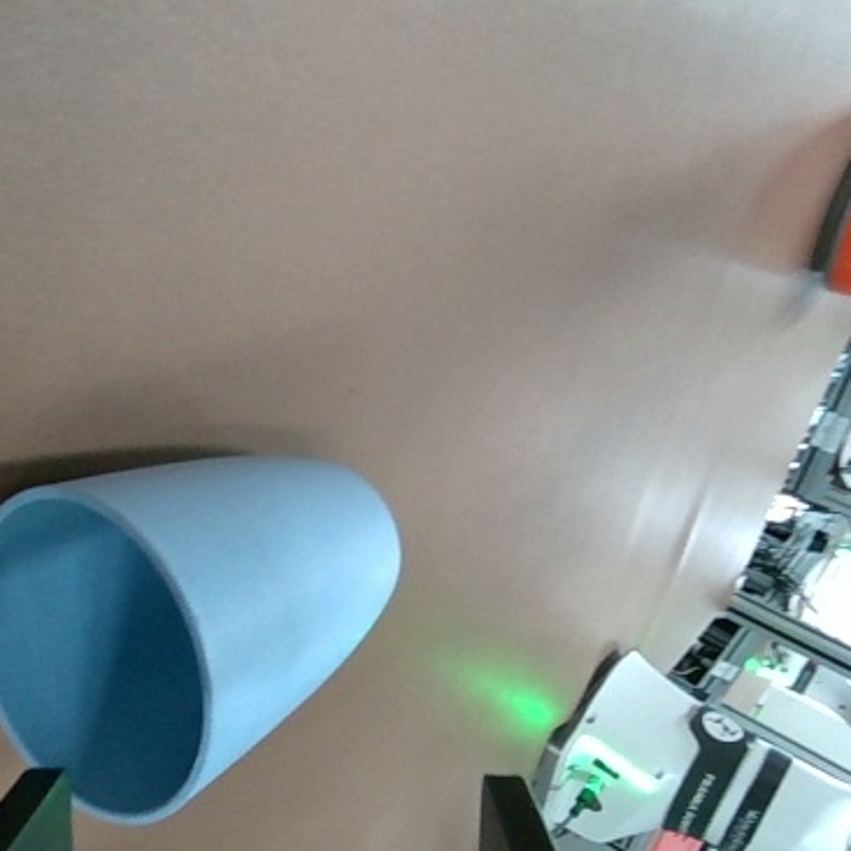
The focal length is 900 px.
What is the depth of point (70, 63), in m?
0.179
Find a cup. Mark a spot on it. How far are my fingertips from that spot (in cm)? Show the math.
Where the fingertips would meet: at (276, 841), depth: about 16.4 cm
Cup: at (110, 577), depth: about 22.7 cm
Forward = object depth - fingertip depth = 22.7 - 16.4 = 6.3 cm
Right of the fingertips: about -4.6 cm
Down from the fingertips: about -4.3 cm
Distance = sqrt(forward^2 + right^2 + down^2) = sqrt(6.3^2 + (-4.6)^2 + (-4.3)^2) = 8.9 cm
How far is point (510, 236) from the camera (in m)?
0.355
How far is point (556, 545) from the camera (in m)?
0.585
